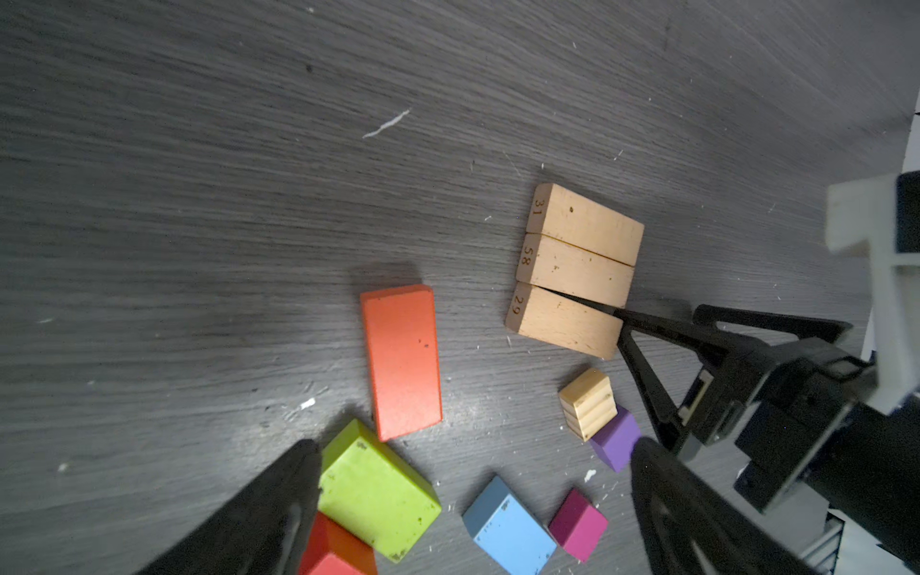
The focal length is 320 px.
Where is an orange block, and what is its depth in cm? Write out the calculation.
Location: (400, 328)
Edge pixels: (395, 288), (413, 431)
Span in pixels = √((413 - 395)² + (431 - 288)²) = 144 px
Actual span ≈ 6.1 cm
Distance = focal length · actual span / span in pixels = 320 · 6.1 / 144 = 13.6 cm
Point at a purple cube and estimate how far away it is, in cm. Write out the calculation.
Location: (618, 436)
Edge pixels: (602, 460), (635, 420)
Span in pixels = √((635 - 602)² + (460 - 420)²) = 52 px
Actual span ≈ 3.3 cm
Distance = focal length · actual span / span in pixels = 320 · 3.3 / 52 = 20.3 cm
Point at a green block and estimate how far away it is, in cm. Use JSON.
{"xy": [378, 498], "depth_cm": 14.1}
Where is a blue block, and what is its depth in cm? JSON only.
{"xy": [503, 528], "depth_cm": 17.6}
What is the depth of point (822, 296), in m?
0.369
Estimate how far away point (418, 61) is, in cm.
14.0
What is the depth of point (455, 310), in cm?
16.3
